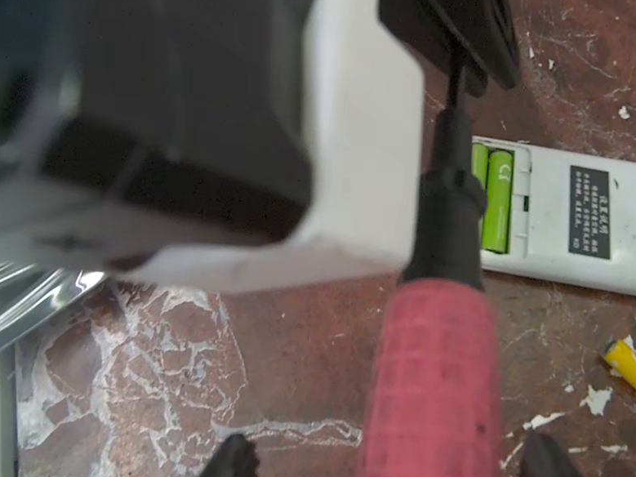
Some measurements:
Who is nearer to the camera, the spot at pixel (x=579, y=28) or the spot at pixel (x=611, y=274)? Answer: the spot at pixel (x=611, y=274)
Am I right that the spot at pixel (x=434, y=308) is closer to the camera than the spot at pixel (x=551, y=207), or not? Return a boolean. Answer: true
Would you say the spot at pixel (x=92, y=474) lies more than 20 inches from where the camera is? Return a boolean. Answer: false
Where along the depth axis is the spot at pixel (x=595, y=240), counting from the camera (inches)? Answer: 8.7 inches
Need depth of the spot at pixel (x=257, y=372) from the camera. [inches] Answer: 9.4 inches
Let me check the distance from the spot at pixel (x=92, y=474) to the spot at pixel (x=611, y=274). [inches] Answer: 8.4 inches
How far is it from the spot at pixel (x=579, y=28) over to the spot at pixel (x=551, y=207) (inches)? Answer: 4.2 inches
